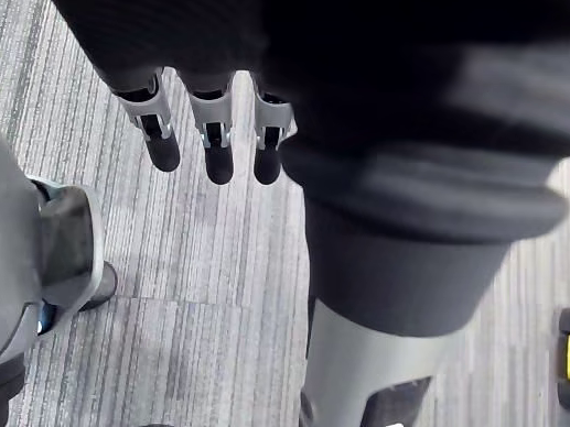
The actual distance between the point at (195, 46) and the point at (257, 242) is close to 53.4cm.
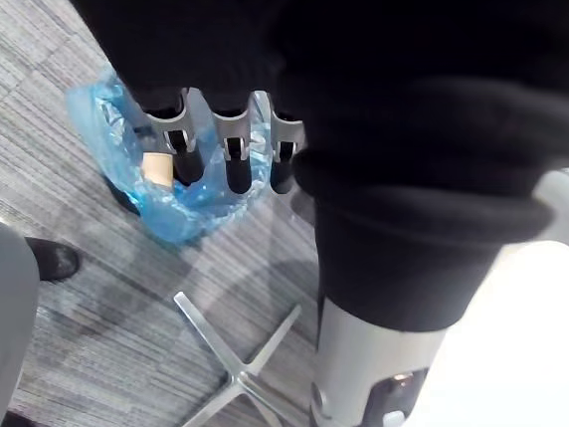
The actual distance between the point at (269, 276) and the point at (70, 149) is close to 47.5cm.
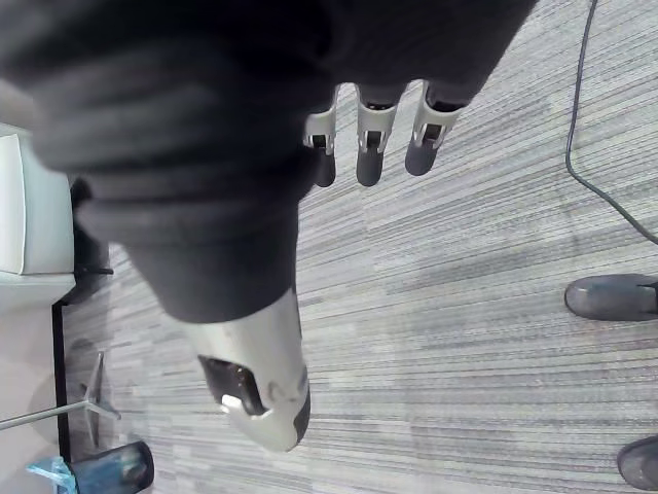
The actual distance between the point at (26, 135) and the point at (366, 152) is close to 204.3cm.
